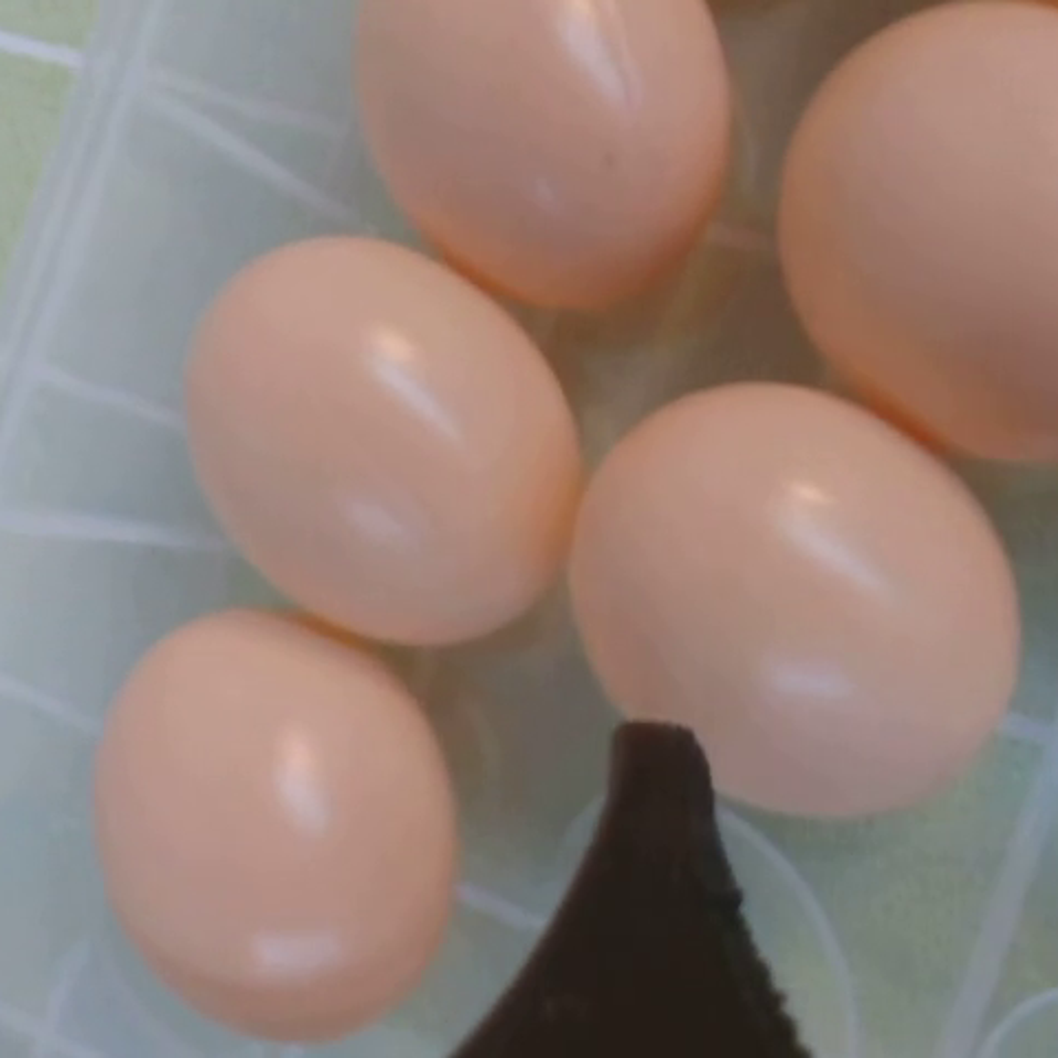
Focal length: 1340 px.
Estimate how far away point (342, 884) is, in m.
0.144
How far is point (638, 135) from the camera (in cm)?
13.8
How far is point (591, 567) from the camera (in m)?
0.137
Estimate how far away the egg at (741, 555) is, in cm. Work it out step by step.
Real span ≈ 4.6 cm
Edges: (611, 454), (981, 743)
Span in pixels = sqrt((981 - 611)^2 + (743 - 454)^2) = 469 px
Distance = focal length * real span / span in pixels = 1340 * 4.6 / 469 = 13.1 cm
